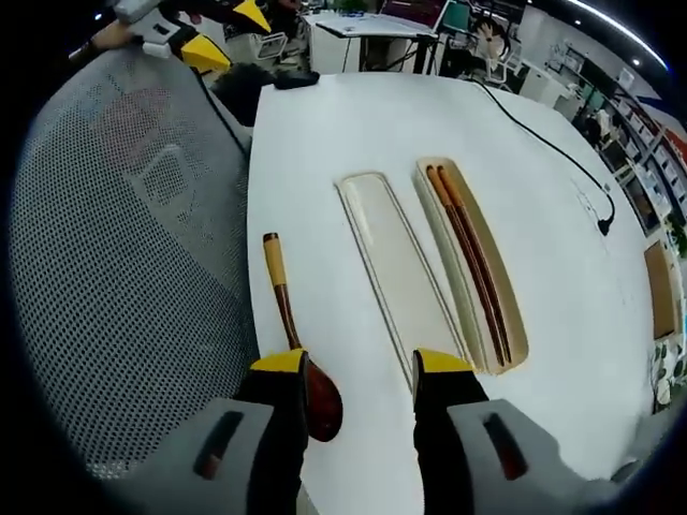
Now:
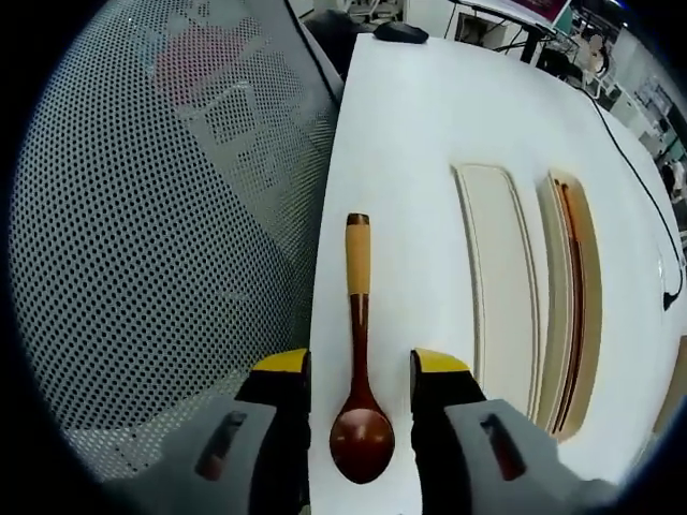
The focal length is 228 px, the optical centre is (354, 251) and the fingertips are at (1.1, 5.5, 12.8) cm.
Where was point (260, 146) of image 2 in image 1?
[196, 197]
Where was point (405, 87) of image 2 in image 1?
[299, 127]
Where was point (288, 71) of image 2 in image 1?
[206, 134]
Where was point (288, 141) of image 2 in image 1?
[214, 190]
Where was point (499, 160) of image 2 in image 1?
[375, 166]
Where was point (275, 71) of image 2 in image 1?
[195, 131]
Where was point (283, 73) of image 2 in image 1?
[202, 133]
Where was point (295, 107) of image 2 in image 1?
[216, 163]
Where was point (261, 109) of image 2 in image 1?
[190, 167]
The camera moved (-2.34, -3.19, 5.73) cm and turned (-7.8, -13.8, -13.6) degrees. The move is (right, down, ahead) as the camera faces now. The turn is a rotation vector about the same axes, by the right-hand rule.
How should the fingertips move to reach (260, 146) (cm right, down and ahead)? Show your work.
In image 1: (196, 197)
Lens distortion: too large to triangulate
Depth ≈ 14.2 cm
Right of the camera ≈ -6.9 cm
Down from the camera ≈ -7.6 cm
Offset = (right, down, depth) - fingertips = (-6.9, -7.6, 14.2) - (1.1, 5.5, 12.8) = (-8.0, -13.1, 1.4) cm
Is that point where the fingertips would close? no
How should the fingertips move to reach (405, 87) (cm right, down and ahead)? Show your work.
In image 1: (299, 127)
Lens distortion: too large to triangulate
Depth ≈ 21.1 cm
Right of the camera ≈ 5.9 cm
Down from the camera ≈ -19.2 cm
Offset = (right, down, depth) - fingertips = (5.9, -19.2, 21.1) - (1.1, 5.5, 12.8) = (4.8, -24.7, 8.3) cm
Is that point where the fingertips would close? no
